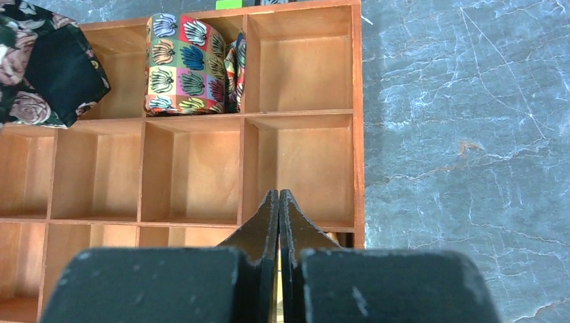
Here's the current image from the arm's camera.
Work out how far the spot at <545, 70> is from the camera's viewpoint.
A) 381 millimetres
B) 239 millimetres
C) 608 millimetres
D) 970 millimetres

B

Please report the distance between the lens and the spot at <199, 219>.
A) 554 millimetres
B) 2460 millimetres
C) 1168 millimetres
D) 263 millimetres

D

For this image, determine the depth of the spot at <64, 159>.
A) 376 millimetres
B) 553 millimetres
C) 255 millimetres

C

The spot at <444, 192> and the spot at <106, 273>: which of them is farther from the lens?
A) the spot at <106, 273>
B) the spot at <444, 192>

B

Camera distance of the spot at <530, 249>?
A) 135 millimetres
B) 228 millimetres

B

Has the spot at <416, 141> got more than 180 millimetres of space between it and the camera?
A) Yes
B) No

A

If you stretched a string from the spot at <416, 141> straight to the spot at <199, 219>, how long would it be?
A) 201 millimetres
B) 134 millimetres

A

